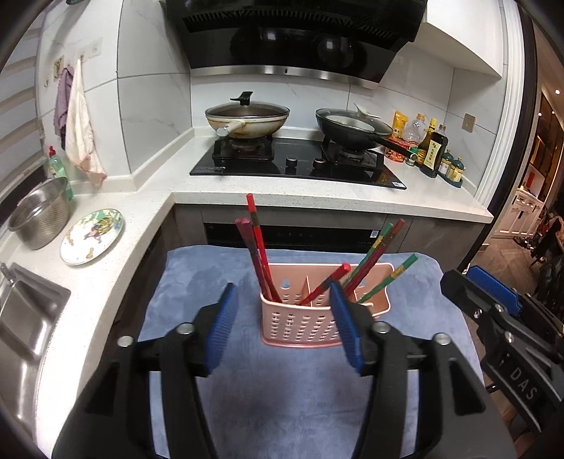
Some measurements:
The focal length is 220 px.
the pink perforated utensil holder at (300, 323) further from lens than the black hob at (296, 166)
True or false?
False.
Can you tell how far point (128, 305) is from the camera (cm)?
34.9
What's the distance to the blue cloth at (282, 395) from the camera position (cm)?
25.6
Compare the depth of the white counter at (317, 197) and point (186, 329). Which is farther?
white counter at (317, 197)
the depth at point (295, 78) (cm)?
84.4
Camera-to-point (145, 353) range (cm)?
6.4
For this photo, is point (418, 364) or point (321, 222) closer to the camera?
point (418, 364)
